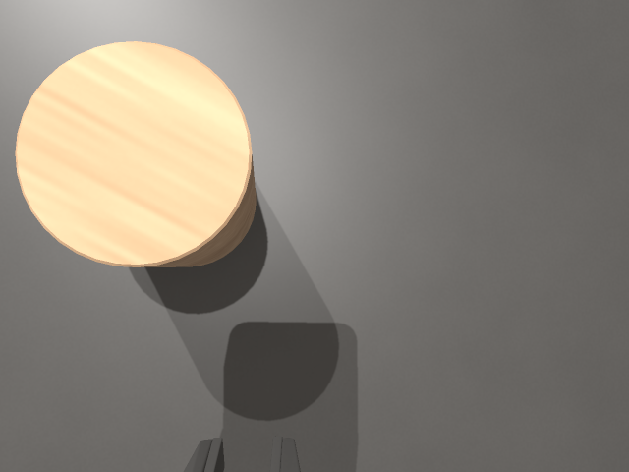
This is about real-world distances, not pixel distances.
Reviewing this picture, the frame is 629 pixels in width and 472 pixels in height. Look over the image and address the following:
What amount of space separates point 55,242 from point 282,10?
8.8 centimetres

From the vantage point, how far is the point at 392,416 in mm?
131

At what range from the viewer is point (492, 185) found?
0.138 m

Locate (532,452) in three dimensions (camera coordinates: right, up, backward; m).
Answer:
(0.061, -0.061, -0.135)

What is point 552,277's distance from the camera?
13.9cm

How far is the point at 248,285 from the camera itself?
5.09 inches

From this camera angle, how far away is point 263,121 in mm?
132

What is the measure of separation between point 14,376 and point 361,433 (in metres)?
0.091

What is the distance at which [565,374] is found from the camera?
13.7 centimetres

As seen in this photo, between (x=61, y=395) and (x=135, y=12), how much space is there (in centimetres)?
10.3

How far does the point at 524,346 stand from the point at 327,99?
8.9cm

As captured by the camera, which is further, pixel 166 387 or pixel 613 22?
pixel 613 22

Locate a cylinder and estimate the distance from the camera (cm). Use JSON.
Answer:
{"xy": [138, 158], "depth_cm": 7.6}

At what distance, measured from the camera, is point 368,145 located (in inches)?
5.32

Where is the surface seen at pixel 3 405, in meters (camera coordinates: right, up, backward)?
(-0.078, -0.043, -0.121)

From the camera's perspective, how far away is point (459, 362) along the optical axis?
0.134m
